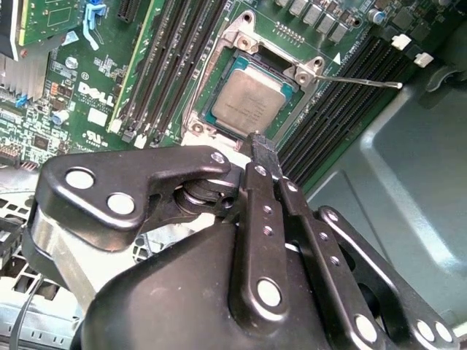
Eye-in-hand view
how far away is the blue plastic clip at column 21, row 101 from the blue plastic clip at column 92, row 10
9 centimeters.

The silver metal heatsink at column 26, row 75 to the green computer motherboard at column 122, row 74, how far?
6 centimeters.

